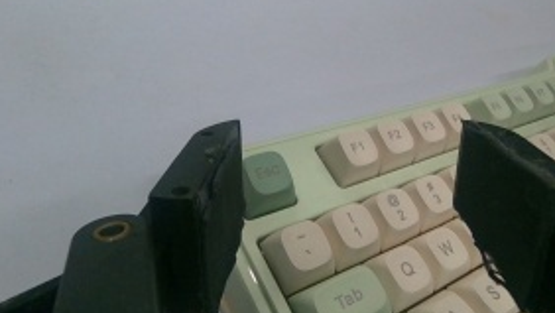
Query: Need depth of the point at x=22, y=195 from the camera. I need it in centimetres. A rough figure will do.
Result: about 16 centimetres
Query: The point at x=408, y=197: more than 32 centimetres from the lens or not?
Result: no
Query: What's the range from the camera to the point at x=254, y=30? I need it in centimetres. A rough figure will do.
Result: about 26 centimetres
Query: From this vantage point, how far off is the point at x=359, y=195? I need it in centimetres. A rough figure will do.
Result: about 15 centimetres
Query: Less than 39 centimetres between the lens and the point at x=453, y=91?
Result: yes
